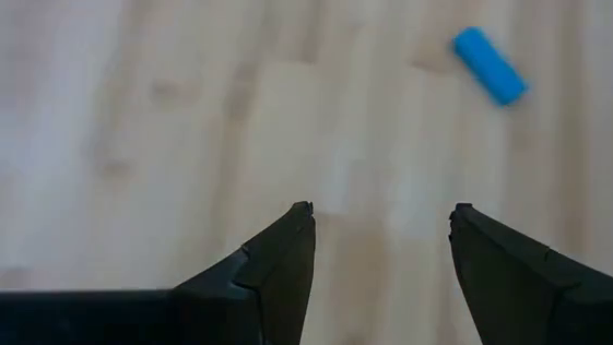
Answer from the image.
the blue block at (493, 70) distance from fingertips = 25.0 cm.
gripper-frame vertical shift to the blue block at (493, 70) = 2.1 cm up.
